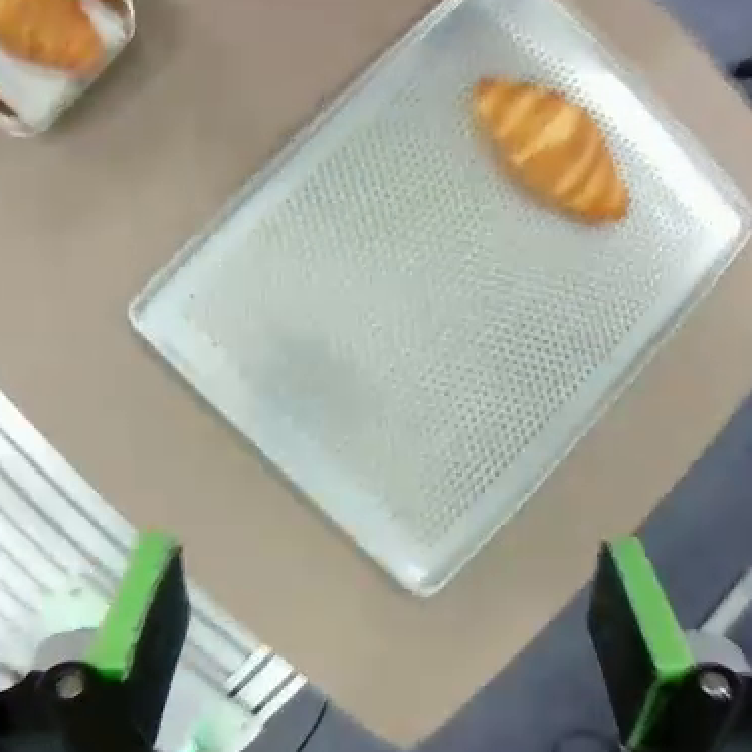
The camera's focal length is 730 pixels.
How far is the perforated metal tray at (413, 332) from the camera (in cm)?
54.8
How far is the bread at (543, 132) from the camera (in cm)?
54.1
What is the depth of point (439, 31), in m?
0.53
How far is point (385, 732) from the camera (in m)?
0.54
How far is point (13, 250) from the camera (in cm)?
48.7
